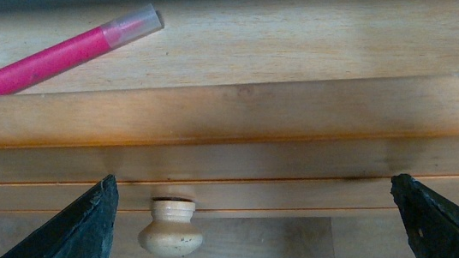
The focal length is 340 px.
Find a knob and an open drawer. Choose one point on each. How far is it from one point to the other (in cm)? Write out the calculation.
Knob: pixel (170, 227), depth ≈ 11.5 cm
Open drawer: pixel (223, 116), depth ≈ 7.4 cm
Offset in the image plane ≈ 4.3 cm
Depth offset = 11.5 - 7.4 = 4.1 cm
Straight-line distance = sqrt(offset in the image plane^2 + depth offset^2) = sqrt(4.3^2 + 4.1^2) = 5.9 cm
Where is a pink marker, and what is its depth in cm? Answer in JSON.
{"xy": [61, 62], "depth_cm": 19.1}
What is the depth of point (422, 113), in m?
0.08
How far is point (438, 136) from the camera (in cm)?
8.2
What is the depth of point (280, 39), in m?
0.20
